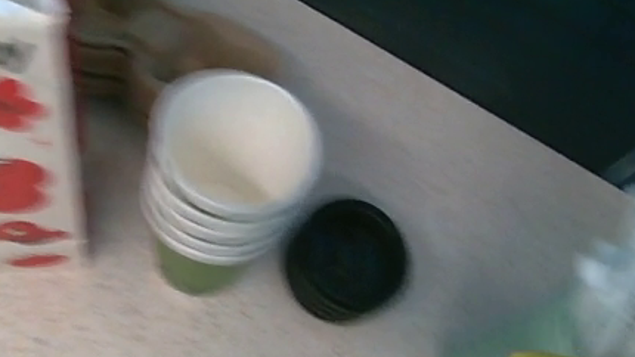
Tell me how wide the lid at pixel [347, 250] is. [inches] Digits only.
3.4
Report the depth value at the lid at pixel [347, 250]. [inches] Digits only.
17.6
